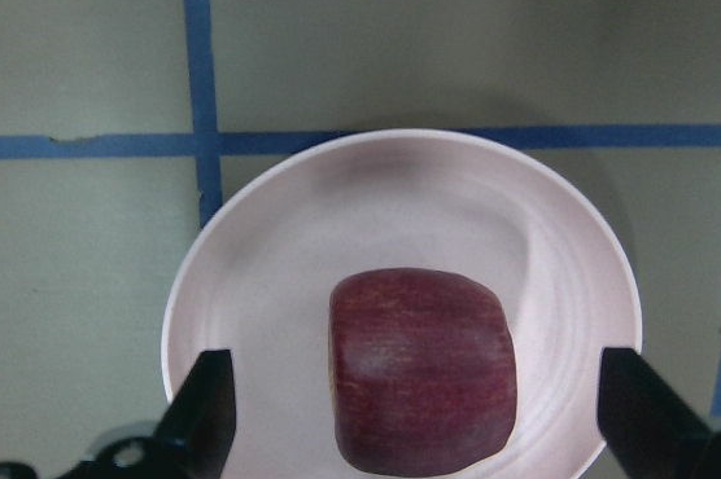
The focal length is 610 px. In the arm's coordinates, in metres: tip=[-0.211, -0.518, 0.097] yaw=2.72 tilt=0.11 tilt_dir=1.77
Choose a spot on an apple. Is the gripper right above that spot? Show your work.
Apple: pixel (422, 363)
Going straight down, the gripper lands at: (395, 273)
Offset right in the picture ≈ 0.006 m
Offset up in the picture ≈ -0.018 m
Picture right, in the arm's axes = (cos(yaw), sin(yaw)) = (cos(2.72), sin(2.72)) = (-0.912, 0.409)
Picture up, in the arm's axes = (-sin(yaw), cos(yaw)) = (-0.409, -0.912)
Move = offset right · picture right + offset up · picture up = 0.006 · (-0.912, 0.409) + (-0.018) · (-0.409, -0.912) = (0.002, 0.019) m
New position = tip + move = (-0.211, -0.518) + (0.002, 0.019) = (-0.209, -0.499) m
Length of the move = √(0.002² + 0.019²) = 0.019 m
Lined up (within 0.02 m)? 0.019 < 0.02, so yes
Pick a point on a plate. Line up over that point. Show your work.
Plate: pixel (445, 201)
Going straight down, the gripper lands at: (395, 273)
Offset right in the picture ≈ 0.024 m
Offset up in the picture ≈ 0.017 m
Picture right, in the arm's axes = (cos(yaw), sin(yaw)) = (cos(2.72), sin(2.72)) = (-0.912, 0.409)
Picture up, in the arm's axes = (-sin(yaw), cos(yaw)) = (-0.409, -0.912)
Move = offset right · picture right + offset up · picture up = 0.024 · (-0.912, 0.409) + 0.017 · (-0.409, -0.912) = (-0.029, -0.006) m
New position = tip + move = (-0.211, -0.518) + (-0.029, -0.006) = (-0.240, -0.524) m
Length of the move = √((-0.029)² + (-0.006)²) = 0.030 m
Lined up already (within 0.02 m)? 0.030 ≥ 0.02, so no
